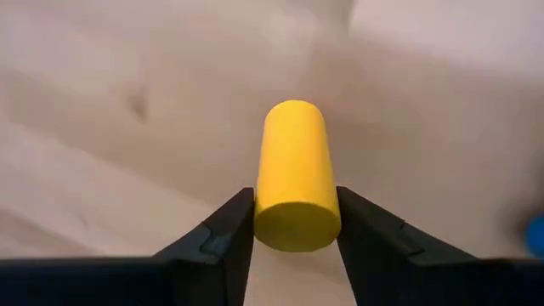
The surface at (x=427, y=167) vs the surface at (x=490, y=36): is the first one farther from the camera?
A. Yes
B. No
A
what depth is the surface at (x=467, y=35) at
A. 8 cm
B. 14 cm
B
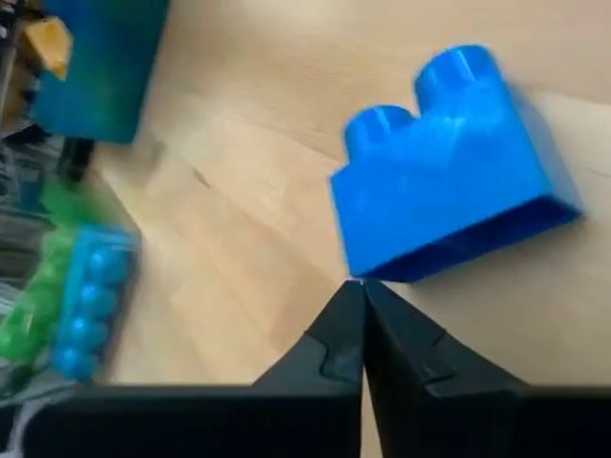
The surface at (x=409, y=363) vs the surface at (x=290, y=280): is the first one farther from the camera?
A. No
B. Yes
A
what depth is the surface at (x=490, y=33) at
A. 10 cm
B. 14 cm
B
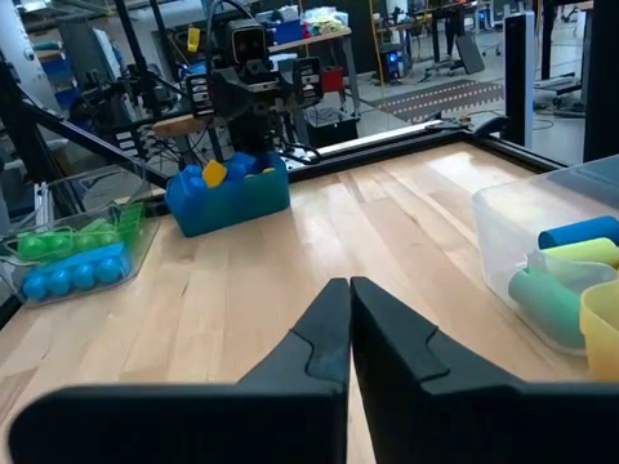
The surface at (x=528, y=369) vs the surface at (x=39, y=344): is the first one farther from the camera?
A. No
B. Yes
A
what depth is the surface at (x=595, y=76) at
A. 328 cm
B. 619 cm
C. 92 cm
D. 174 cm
D
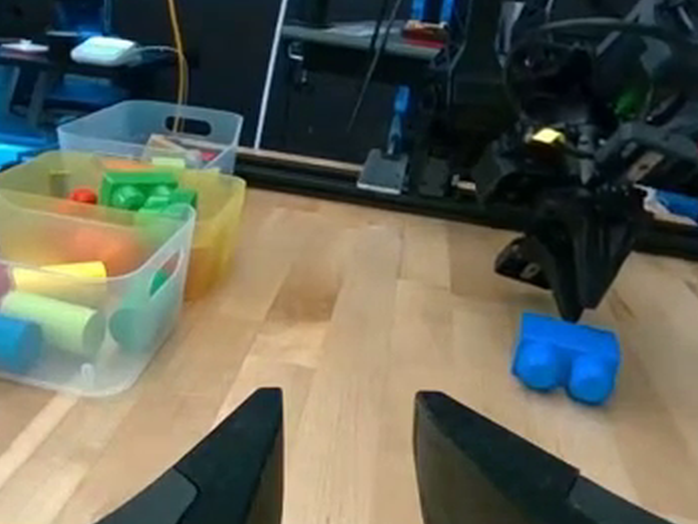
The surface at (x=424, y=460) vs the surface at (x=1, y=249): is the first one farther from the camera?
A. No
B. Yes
A
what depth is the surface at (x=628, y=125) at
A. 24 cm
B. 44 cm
B
